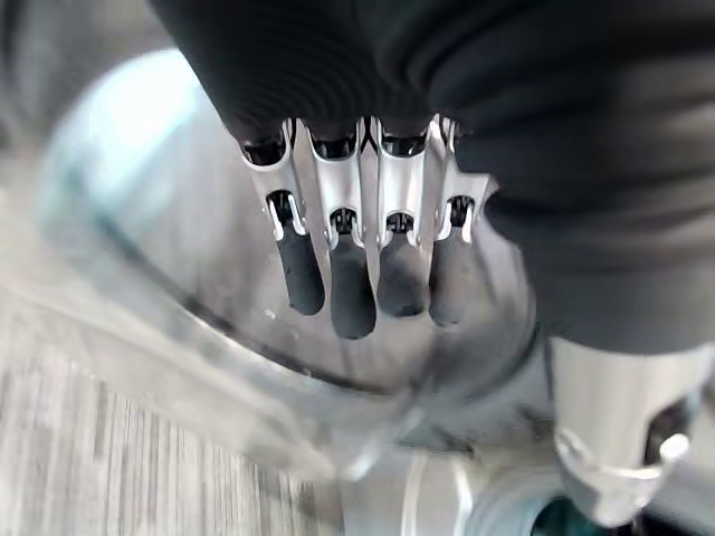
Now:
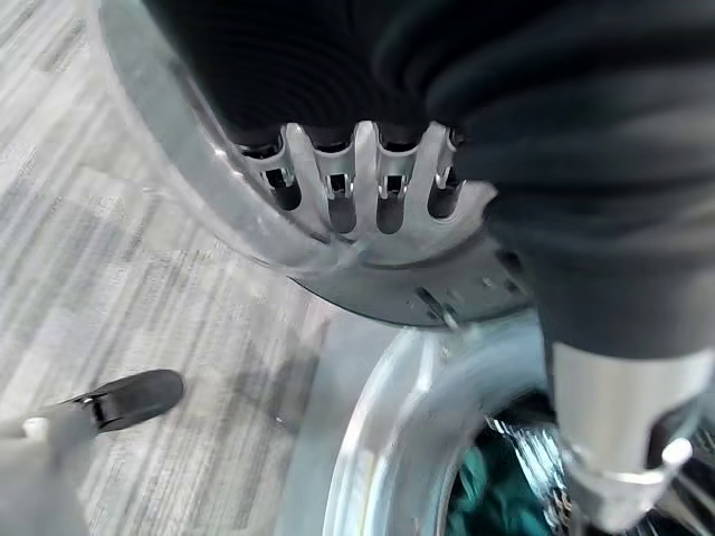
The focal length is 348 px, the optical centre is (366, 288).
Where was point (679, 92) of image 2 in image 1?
on the gripper
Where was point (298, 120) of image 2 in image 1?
on the gripper
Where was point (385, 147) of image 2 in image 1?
on the gripper
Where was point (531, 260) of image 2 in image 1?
on the gripper
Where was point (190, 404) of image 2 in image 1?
out of view
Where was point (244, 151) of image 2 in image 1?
on the gripper
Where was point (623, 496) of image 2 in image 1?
on the gripper
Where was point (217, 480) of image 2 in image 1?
out of view
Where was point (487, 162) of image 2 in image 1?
on the gripper
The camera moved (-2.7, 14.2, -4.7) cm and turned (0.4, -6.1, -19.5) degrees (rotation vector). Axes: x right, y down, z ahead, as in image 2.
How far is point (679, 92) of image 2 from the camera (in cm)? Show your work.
Match in image 1: it moves with the camera, so can't triangulate
Depth ≈ 4.2 cm
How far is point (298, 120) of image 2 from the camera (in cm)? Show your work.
Match in image 1: it moves with the camera, so can't triangulate
Depth ≈ 8.1 cm
